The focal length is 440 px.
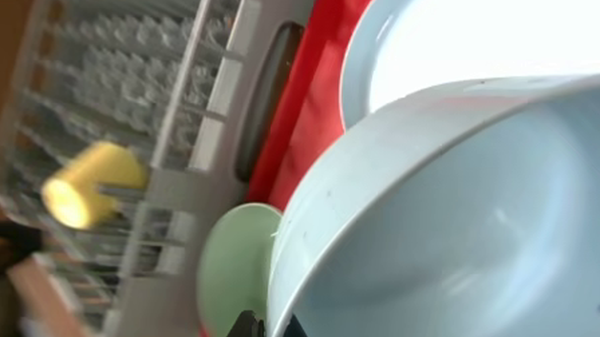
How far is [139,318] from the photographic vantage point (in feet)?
1.184

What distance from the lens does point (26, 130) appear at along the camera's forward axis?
653 mm

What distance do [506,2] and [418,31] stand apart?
0.057 meters

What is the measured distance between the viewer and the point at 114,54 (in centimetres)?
59.5

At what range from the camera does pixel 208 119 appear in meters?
0.358

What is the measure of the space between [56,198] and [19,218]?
0.187 metres

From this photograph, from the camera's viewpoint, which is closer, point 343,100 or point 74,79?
point 343,100

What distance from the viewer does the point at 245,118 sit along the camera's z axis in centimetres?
37.7

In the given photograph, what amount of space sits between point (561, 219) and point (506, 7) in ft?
0.645

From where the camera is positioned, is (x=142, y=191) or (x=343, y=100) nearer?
(x=343, y=100)

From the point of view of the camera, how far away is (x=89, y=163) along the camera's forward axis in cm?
43.7

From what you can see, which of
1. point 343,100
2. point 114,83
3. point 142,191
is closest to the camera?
point 343,100

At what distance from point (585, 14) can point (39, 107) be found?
70.6 centimetres

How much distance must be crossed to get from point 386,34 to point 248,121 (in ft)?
0.441

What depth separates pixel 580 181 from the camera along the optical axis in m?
0.117

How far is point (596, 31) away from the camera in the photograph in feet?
0.791

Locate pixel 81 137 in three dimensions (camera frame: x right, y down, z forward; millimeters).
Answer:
(-324, -47, 619)

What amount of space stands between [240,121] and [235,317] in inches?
6.52

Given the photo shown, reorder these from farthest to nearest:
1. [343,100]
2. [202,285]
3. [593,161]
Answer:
1. [202,285]
2. [343,100]
3. [593,161]

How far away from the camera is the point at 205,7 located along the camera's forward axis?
0.329m

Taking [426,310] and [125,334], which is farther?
[125,334]

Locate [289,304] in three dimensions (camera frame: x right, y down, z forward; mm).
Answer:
(-2, 24, 77)

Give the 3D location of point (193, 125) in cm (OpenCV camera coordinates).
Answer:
(-8.8, -3.6, 35.3)
